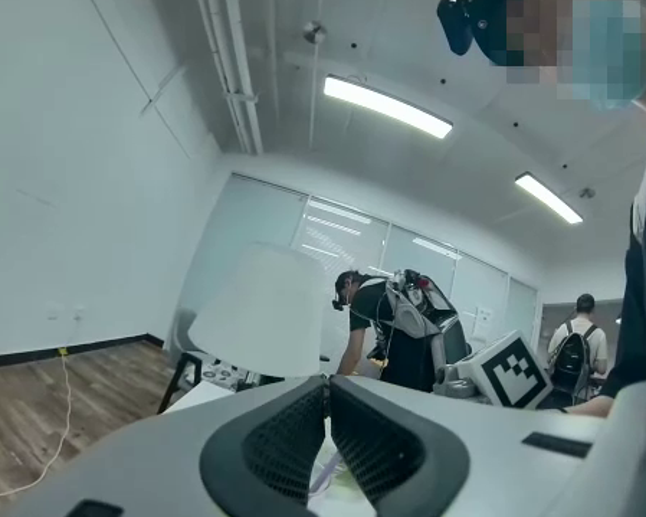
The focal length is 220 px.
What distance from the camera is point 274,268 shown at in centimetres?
29.5

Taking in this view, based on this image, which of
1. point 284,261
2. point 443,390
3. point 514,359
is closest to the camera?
point 514,359

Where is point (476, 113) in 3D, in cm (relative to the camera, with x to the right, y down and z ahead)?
(183.1, -176.6, 203.4)

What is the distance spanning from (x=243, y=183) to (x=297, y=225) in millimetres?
924

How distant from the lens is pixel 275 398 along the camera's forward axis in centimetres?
7.6

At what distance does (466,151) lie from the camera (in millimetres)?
2552

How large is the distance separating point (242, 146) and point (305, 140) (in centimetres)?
87.9

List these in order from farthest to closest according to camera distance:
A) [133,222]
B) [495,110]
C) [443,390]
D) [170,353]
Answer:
[495,110]
[133,222]
[170,353]
[443,390]

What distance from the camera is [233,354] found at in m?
0.24

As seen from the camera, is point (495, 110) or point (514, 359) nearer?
point (514, 359)

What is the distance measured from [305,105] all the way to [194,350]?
3.19 metres

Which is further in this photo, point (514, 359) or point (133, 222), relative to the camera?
point (133, 222)

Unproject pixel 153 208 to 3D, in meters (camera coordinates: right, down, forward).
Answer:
(-1.647, -0.511, 1.785)

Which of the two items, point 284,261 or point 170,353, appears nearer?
point 284,261

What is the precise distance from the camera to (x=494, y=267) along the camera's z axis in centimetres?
285.5

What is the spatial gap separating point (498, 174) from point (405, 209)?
159.7cm

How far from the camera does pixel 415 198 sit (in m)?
2.90

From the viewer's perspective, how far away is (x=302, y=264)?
31.0 centimetres

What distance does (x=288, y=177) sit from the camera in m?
2.77

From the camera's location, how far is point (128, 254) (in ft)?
5.26

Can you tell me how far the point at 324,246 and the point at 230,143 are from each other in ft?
6.62

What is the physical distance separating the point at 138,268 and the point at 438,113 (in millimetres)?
3718

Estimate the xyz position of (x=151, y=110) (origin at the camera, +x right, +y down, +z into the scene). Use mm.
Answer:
(-1422, -1268, 1352)
